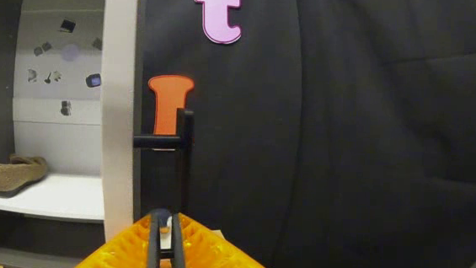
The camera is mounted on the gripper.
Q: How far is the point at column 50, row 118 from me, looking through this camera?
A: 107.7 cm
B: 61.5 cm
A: B
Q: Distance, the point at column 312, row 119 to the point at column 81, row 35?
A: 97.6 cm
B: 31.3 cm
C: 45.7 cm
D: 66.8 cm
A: A
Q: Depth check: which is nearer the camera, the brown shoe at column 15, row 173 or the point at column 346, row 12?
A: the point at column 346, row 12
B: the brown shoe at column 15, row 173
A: B
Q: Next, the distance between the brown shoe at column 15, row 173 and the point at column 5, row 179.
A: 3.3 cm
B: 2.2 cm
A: A
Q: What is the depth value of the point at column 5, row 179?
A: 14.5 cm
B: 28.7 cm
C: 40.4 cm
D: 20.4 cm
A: C
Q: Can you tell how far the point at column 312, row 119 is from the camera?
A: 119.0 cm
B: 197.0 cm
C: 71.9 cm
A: A
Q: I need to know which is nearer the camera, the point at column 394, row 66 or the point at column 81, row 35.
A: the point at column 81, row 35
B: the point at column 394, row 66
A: A
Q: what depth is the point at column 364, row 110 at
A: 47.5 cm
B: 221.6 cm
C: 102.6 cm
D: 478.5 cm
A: C
